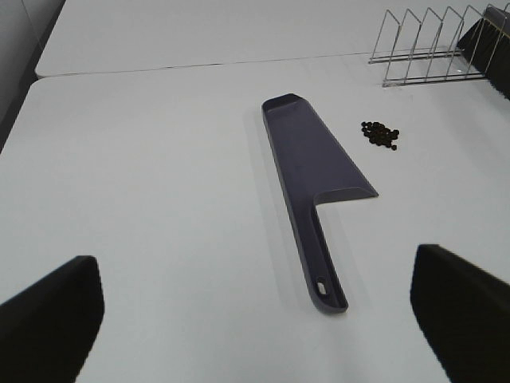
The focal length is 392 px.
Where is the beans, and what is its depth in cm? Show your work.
Location: (382, 134)
Edges: (361, 129), (397, 139)
Apparent size = √((397 − 361)² + (139 − 129)²) = 37 px
Physical size ≈ 4.9 cm
Distance from the camera = focal length × physical size ÷ apparent size = 392 × 4.9 ÷ 37 = 51.9 cm
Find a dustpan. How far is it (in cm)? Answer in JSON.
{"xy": [315, 168], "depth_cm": 49.5}
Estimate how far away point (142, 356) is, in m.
0.346
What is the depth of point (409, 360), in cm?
34.2
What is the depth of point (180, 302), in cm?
38.0
